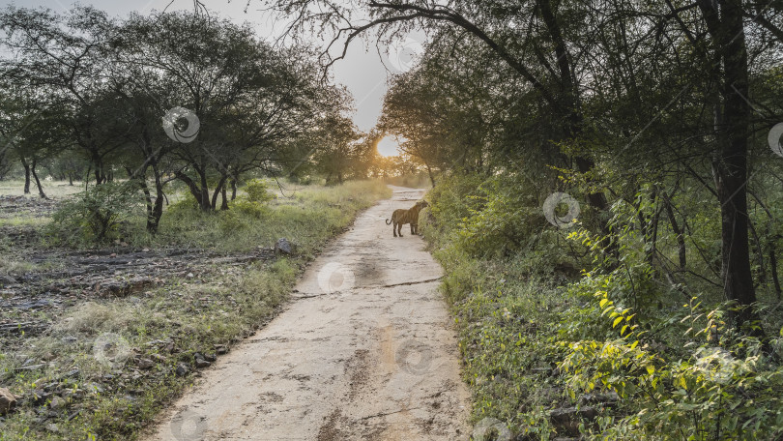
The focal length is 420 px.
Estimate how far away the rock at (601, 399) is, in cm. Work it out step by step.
Edges: (578, 398), (619, 398)
Real span ≈ 33.5 cm
Apparent span = 619 − 578 = 41 px
Depth = focal length × real span / apparent span = 420 × 33.5 / 41 = 343.2 cm
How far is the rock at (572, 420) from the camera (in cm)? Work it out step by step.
Edges: (549, 416), (598, 413)
Real span ≈ 39.3 cm
Apparent span = √((598 − 549)² + (416 − 413)²) = 49 px
Depth = focal length × real span / apparent span = 420 × 39.3 / 49 = 336.9 cm
